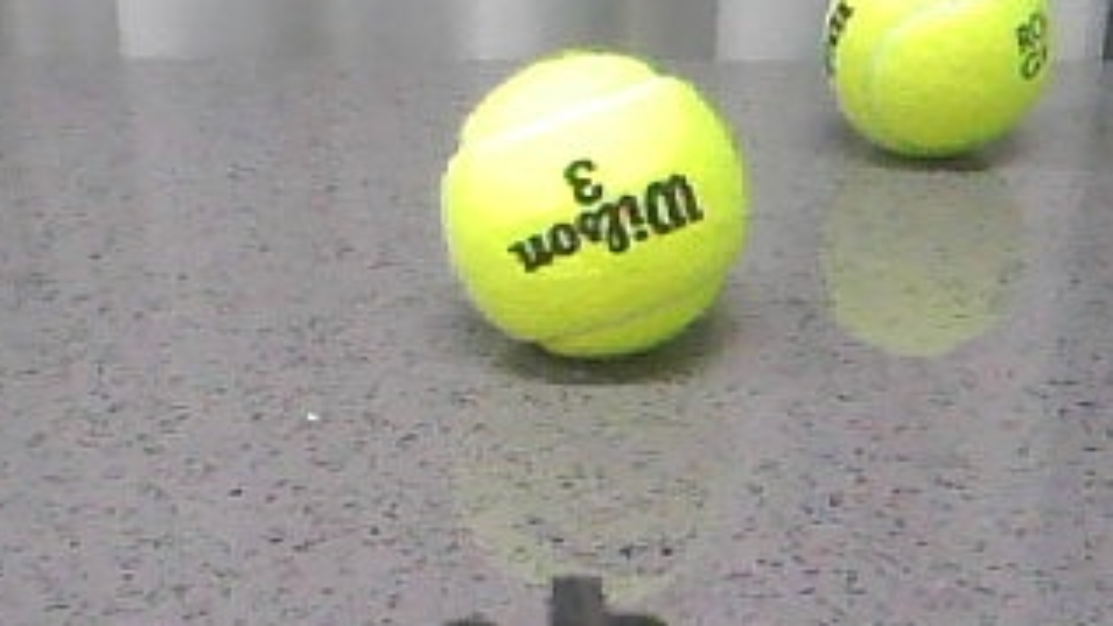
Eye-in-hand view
the Wilson ball seen at 593,183 grasp width	0.066 m
